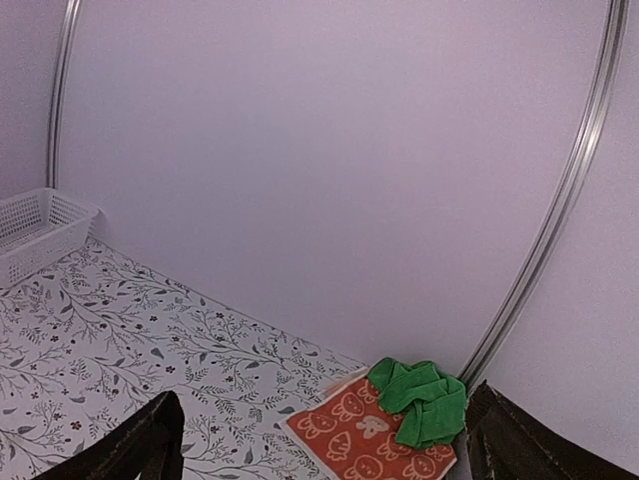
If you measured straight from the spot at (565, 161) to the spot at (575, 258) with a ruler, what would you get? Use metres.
~0.174m
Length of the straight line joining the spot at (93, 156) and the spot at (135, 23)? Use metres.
~0.350m
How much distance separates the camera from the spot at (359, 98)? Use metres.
~0.535m
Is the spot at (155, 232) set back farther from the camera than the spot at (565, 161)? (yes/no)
yes
